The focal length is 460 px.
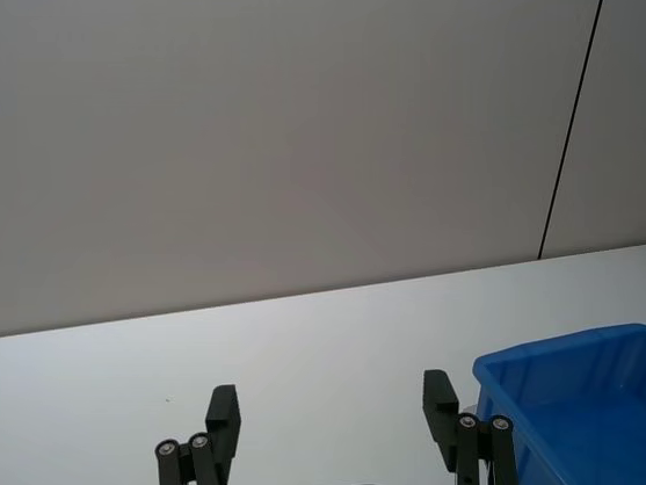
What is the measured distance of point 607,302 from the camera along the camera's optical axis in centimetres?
55.6

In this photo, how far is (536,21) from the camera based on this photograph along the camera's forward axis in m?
0.488

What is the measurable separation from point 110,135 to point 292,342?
11.03 inches

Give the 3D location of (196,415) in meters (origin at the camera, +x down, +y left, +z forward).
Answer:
(0.156, 0.114, 0.409)

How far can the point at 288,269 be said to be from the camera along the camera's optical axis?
1.846 feet

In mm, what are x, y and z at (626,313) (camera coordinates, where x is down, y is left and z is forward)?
(84, -357, 538)

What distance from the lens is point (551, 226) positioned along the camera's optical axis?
2.066ft

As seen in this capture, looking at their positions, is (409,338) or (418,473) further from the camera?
(409,338)

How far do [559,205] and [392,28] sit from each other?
1.109 ft

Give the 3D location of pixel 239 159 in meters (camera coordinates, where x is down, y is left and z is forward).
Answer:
(-0.088, 0.089, 0.483)

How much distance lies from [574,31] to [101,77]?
0.497 metres

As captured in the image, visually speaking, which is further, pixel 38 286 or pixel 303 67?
pixel 38 286

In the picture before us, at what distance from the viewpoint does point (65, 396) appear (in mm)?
424

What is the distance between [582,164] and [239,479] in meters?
0.546

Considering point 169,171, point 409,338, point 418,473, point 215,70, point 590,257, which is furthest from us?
point 590,257

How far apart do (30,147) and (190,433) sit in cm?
30.6

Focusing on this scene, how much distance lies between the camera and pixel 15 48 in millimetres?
388

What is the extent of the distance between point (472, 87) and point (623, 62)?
192 millimetres

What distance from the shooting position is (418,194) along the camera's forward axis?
556 millimetres

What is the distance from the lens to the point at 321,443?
0.388m

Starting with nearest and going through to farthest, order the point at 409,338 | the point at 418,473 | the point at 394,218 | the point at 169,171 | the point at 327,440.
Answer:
the point at 418,473, the point at 327,440, the point at 169,171, the point at 409,338, the point at 394,218

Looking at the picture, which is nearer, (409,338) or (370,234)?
(409,338)

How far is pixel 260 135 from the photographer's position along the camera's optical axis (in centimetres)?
47.6
